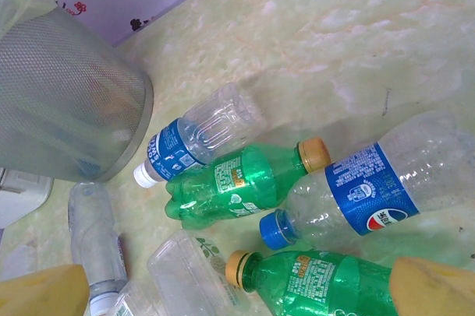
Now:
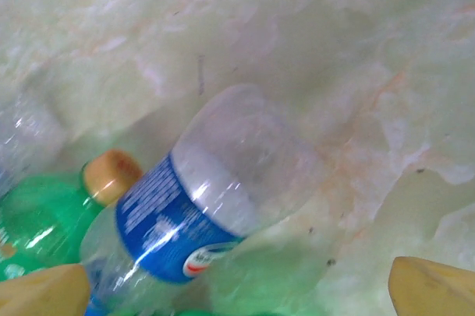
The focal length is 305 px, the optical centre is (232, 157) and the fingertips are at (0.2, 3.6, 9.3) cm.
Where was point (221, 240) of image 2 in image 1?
[403, 207]
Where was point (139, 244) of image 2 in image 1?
[345, 194]
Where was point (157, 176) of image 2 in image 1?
[365, 156]
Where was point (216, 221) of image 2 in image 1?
[406, 191]
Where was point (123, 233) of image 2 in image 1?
[333, 186]
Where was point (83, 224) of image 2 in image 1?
[291, 178]
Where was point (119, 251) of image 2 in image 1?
[326, 196]
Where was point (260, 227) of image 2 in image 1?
[433, 205]
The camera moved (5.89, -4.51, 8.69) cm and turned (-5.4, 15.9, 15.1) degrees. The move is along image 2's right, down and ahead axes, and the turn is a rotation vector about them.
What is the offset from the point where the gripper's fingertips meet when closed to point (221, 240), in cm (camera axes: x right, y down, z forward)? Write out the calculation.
Match in image 1: (403, 207)
Lens distortion: small
Corrected for the turn = (403, 207) rotated by (5.4, -15.9, -15.1) degrees = (307, 144)
Disparity in y = 144 - 240 = -96 px
Pixels from centre = 144 - 157 = -13 px
Depth = (focal length × move down - pixels from centre × move ahead) / disparity = (305 × (-4.51) - (-13) × 8.69) / (-96) = (-1375.55 - (-112.97)) / (-96) = -1262.58 / (-96) = 13.2 cm
Right of the camera = (x - centre x) × depth / focal length = (221 - 232) × 13.2 / 305 = -0.5 cm
Down from the camera = (y - centre y) × depth / focal length = (240 - 157) × 13.2 / 305 = 3.6 cm
From the fingertips = (right, down, depth) - fingertips = (-0.5, 3.6, 13.2) - (0.2, 3.6, 9.3) = (-0.7, 0.0, 3.9) cm
Between the fingers? no
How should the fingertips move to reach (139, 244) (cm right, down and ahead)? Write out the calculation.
Match in image 1: (345, 194)
Lens distortion: small
Corrected for the turn = (345, 194) rotated by (5.4, -15.9, -15.1) degrees = (258, 146)
Disparity in x = 258 - 139 = 119 px
Pixels from centre = 258 - 232 = 26 px
Depth = (focal length × move right - pixels from centre × move ahead) / disparity = (305 × 5.89 - 26 × 8.69) / 119 = (1796.45 - 225.94) / 119 = 1570.51 / 119 = 13.2 cm
Right of the camera = (x - centre x) × depth / focal length = (139 - 232) × 13.2 / 305 = -4.0 cm
Down from the camera = (y - centre y) × depth / focal length = (244 - 157) × 13.2 / 305 = 3.8 cm
From the fingertips = (right, down, depth) - fingertips = (-4.0, 3.8, 13.2) - (0.2, 3.6, 9.3) = (-4.2, 0.2, 3.9) cm
Between the fingers? no
